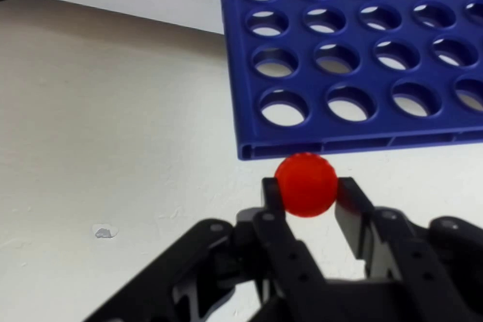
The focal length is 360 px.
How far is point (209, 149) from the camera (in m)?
0.376
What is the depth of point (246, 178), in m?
0.376
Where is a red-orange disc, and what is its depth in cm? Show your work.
Position in the image: (305, 175)
Opposite edges: (299, 153), (317, 215)
Apparent span = sqrt((317 - 299)^2 + (215 - 153)^2) = 65 px
Actual span: about 3.0 cm
Distance = focal length * actual span / apparent span = 360 * 3.0 / 65 = 16.6 cm
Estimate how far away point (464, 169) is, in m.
0.495
